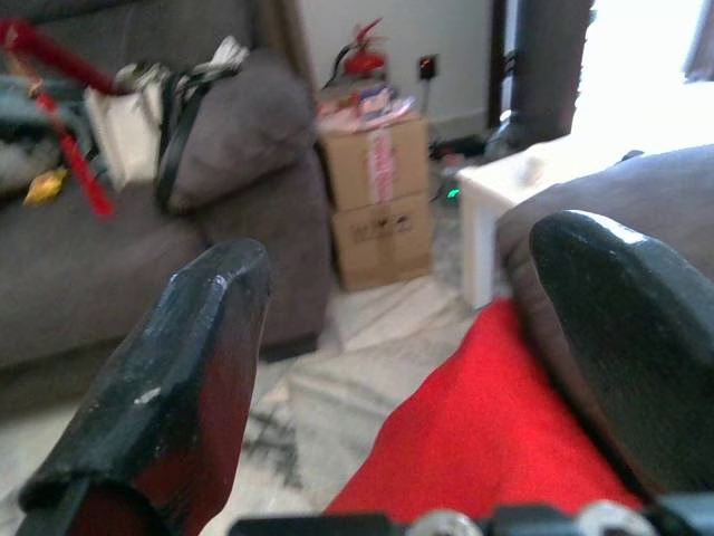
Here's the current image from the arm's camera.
The pillow @ (491, 447) and the point at (351, 102): how much farther off is the second one? [cm] Roughly is fine. 76
i need the depth for the point at (597, 446)
[cm] Roughly is fine. 33
If I'm looking through this camera, how far away is the point at (301, 317)? [cm] Roughly is fine. 95
How far away from the viewer does the point at (241, 54) sit? [cm] Roughly is fine. 109
